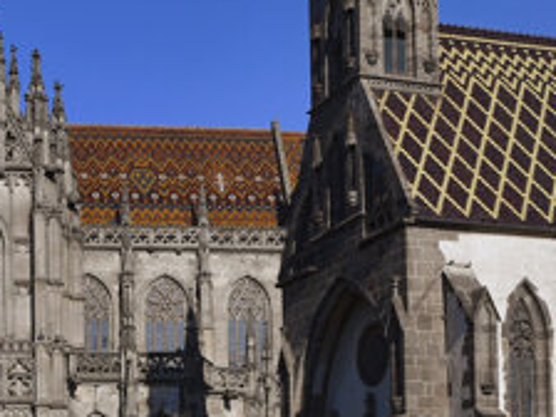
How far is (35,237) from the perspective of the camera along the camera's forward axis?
194 ft

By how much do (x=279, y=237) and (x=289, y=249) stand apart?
27.6 meters

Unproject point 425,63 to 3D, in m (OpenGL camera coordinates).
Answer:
(3.73, 3.70, -41.71)

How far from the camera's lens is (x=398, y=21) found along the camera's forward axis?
42.0 m

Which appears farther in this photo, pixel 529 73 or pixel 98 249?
pixel 98 249

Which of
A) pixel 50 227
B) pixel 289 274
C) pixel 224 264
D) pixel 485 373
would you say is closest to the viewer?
pixel 485 373

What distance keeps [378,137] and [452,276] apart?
417 centimetres

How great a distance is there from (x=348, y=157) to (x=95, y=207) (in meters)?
33.0

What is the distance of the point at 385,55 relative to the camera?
41.5 m

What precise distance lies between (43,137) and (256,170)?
679 inches

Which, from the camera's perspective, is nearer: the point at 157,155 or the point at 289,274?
the point at 289,274

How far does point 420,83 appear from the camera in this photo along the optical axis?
41348 millimetres

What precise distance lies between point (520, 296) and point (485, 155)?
380 centimetres

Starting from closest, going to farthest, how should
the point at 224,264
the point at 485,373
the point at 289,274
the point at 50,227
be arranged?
the point at 485,373 < the point at 289,274 < the point at 50,227 < the point at 224,264

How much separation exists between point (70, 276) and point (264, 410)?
9.21 meters

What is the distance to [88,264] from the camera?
68849 millimetres

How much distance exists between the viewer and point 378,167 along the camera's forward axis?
1540 inches

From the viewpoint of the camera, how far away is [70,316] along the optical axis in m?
61.1

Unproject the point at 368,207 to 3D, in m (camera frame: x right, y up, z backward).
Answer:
(2.18, 0.02, -39.40)

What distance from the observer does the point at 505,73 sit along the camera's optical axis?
4393 centimetres

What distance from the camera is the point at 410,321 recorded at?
36.7 m

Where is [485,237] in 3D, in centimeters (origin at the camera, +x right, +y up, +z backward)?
(479, -68, -3804)

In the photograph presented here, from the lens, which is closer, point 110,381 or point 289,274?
point 289,274
